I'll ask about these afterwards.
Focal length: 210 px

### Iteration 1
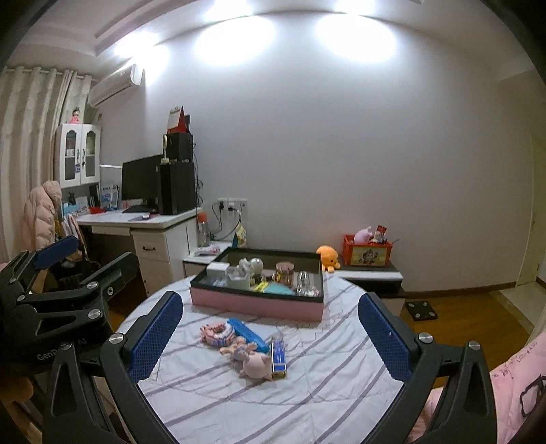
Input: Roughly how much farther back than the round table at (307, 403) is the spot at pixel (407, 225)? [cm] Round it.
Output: 117
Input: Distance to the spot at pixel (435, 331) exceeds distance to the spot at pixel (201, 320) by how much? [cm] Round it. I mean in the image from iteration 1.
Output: 67
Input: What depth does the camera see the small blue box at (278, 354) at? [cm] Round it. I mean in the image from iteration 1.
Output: 29

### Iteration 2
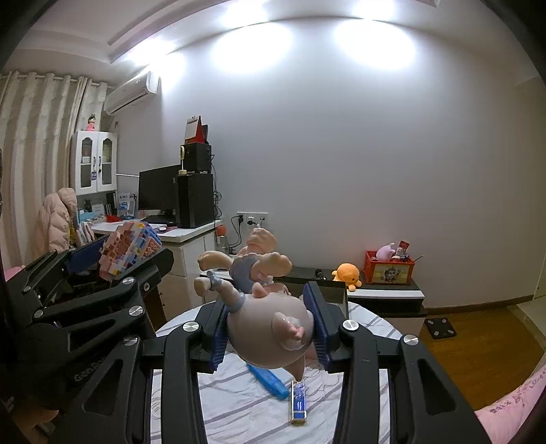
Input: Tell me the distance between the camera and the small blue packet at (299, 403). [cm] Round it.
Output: 23
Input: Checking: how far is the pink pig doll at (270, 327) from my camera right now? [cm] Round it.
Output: 8
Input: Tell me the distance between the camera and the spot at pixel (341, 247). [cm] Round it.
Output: 143
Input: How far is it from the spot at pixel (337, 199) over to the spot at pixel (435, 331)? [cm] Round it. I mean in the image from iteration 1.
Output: 126
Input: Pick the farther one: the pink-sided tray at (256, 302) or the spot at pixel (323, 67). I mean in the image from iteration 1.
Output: spot at pixel (323, 67)
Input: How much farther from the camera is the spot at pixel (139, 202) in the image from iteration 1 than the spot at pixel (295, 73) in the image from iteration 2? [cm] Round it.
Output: 45
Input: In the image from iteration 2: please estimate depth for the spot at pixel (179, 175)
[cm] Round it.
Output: 126
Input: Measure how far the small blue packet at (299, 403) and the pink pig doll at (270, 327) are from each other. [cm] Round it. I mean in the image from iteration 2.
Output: 26
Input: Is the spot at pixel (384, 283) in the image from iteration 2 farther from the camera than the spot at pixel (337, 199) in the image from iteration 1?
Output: No.
